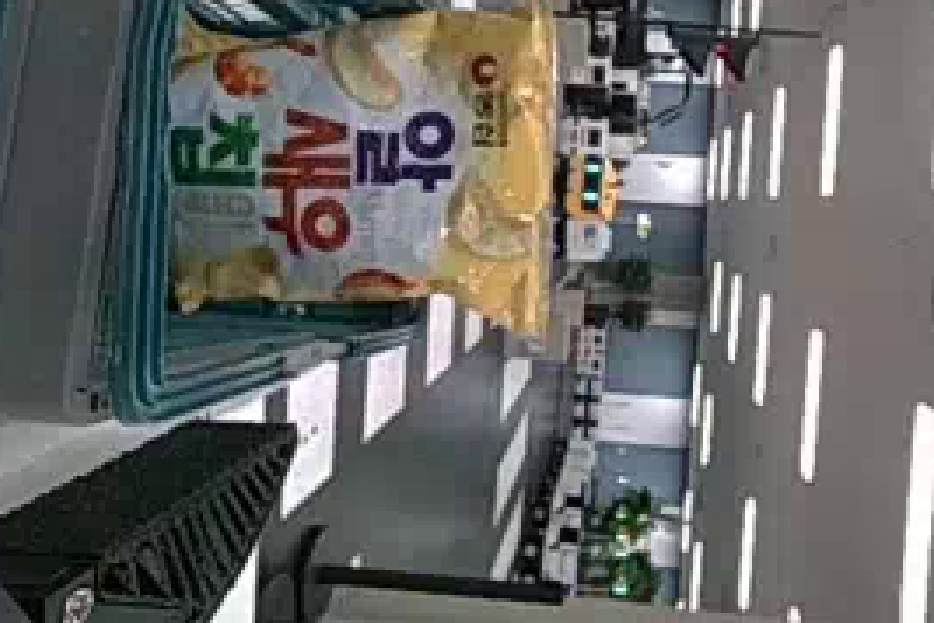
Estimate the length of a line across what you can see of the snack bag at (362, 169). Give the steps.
Physical size ~ 14.9 cm
Endpoints: (362, 26), (362, 299)
Size in pixels = 299 - 26 = 273 px
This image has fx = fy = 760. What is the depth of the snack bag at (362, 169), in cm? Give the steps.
Distance from the camera = focal length * physical size / size in pixels = 760 * 14.9 / 273 = 41.5 cm
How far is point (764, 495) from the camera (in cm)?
790.4
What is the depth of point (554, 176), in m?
7.239
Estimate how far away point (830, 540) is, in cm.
550.5
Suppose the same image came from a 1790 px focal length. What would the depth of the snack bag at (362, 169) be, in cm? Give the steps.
Distance from the camera = focal length * physical size / size in pixels = 1790 * 14.9 / 273 = 97.7 cm
